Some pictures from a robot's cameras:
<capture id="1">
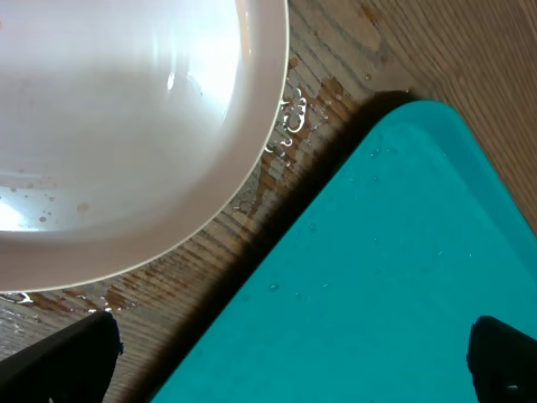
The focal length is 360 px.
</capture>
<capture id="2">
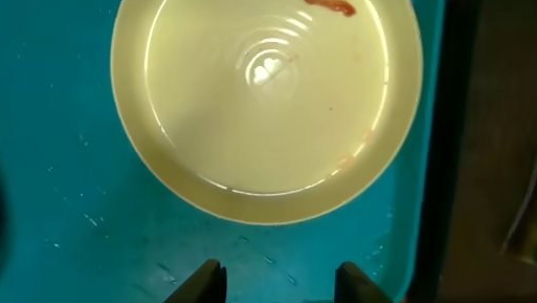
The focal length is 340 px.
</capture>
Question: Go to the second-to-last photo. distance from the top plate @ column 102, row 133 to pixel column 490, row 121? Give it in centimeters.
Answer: 24.5 cm

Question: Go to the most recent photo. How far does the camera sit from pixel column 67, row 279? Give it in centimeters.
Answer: 22.5 cm

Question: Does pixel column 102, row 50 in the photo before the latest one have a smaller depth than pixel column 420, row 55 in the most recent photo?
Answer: Yes

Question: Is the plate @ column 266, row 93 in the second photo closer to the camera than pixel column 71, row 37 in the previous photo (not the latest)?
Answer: No

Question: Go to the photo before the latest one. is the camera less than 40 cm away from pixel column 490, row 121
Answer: Yes

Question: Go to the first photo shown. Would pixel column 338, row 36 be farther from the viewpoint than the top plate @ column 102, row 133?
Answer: Yes

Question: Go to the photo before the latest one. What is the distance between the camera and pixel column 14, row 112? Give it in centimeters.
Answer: 14.7 cm

